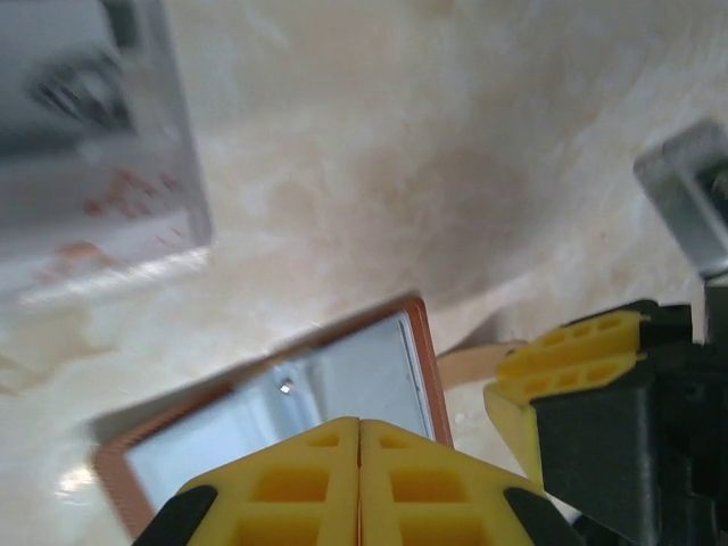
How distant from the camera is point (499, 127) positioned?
232mm

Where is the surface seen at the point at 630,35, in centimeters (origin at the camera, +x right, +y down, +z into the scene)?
(16.3, -14.3, 26.3)

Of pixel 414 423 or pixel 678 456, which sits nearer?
pixel 678 456

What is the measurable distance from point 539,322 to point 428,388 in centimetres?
9.1

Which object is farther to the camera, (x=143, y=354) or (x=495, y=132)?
(x=495, y=132)

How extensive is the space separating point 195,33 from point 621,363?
18.7 centimetres

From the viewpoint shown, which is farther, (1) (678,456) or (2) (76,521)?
(2) (76,521)

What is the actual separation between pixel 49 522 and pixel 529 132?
284 mm

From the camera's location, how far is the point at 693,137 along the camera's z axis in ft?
0.397

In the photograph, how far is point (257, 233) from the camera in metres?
0.186

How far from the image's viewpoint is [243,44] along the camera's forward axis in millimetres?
168

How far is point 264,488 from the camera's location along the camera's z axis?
0.227 ft

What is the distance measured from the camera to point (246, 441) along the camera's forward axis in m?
0.189

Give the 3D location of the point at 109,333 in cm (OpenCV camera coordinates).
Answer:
(-9.3, 2.2, 16.8)

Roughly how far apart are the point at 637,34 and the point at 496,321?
0.192 metres

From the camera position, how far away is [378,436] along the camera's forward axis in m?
0.081

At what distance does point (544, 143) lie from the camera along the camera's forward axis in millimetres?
248

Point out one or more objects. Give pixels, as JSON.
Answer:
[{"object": "clear rack", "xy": [102, 172]}]
